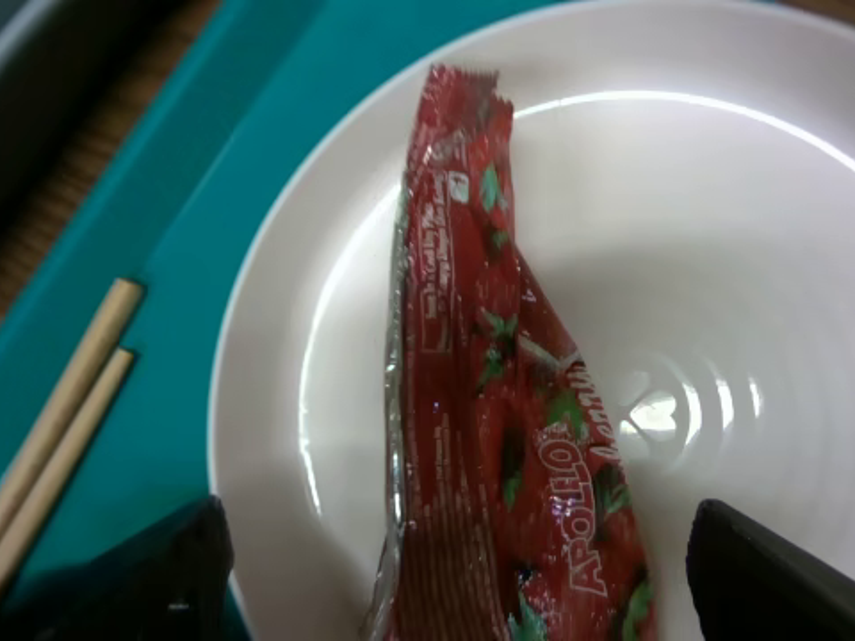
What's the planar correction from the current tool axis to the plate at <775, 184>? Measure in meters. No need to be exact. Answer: It's 0.07 meters right and 0.04 meters up in the gripper's frame.
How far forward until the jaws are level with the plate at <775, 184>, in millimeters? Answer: Still 61 millimeters.
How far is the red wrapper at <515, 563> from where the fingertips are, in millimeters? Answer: Roughly 26 millimeters.
